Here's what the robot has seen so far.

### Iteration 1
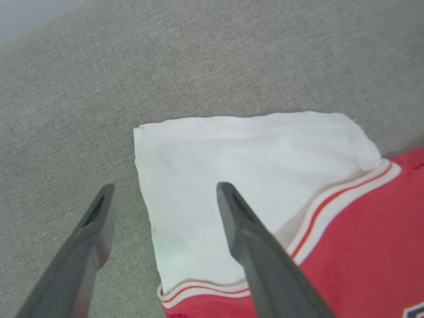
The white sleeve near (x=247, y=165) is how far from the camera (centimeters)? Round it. 18 centimeters
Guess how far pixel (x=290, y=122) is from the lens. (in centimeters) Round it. 20 centimeters

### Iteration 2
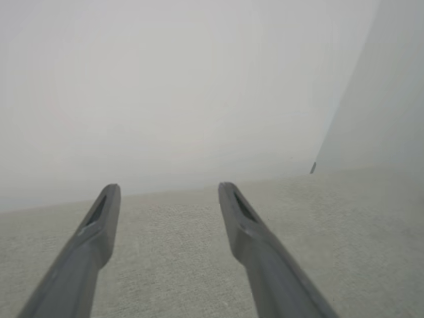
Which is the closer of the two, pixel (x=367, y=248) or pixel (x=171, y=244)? pixel (x=171, y=244)
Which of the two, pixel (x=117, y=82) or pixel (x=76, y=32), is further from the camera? pixel (x=117, y=82)
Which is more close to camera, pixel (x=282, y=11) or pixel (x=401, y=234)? pixel (x=401, y=234)
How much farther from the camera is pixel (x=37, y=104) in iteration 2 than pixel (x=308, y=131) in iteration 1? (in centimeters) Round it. 15 centimeters
